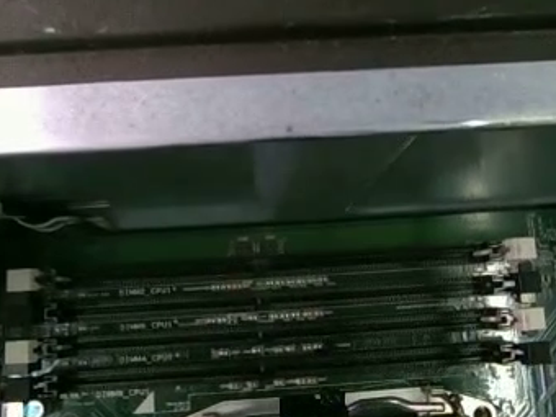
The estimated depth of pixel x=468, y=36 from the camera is 0.063 meters.
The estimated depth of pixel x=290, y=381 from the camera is 0.202 meters.
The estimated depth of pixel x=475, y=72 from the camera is 0.063 meters.
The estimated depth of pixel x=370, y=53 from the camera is 0.063 meters.
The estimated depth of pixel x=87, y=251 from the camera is 0.206 meters.
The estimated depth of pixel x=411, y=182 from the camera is 0.160 meters.
